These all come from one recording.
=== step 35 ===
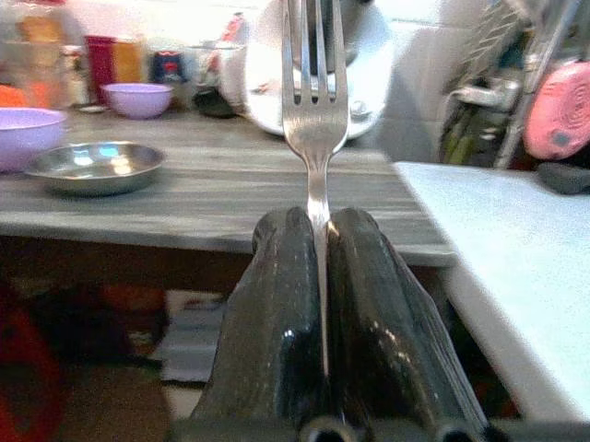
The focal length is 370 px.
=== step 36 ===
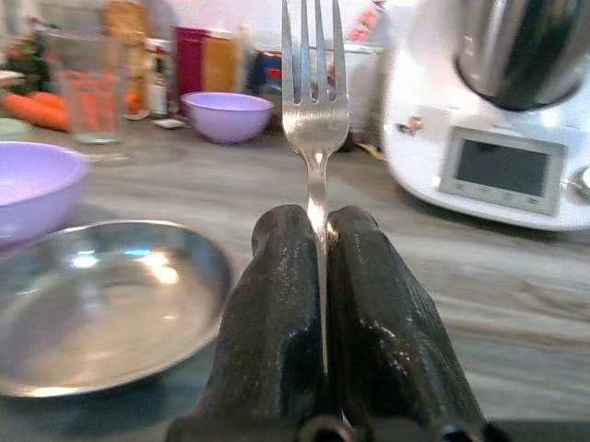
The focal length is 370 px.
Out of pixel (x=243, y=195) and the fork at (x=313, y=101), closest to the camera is the fork at (x=313, y=101).
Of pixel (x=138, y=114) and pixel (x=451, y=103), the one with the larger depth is pixel (x=138, y=114).
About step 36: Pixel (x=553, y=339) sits 26 cm from the camera.
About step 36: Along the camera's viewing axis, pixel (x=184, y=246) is 27 cm out.
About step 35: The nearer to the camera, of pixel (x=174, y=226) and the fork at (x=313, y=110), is the fork at (x=313, y=110).
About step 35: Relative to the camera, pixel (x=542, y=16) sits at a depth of 63 cm.
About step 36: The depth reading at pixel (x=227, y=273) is 24 cm.
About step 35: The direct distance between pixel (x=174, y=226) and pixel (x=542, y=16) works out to 69 cm.
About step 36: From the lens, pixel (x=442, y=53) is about 47 cm away.
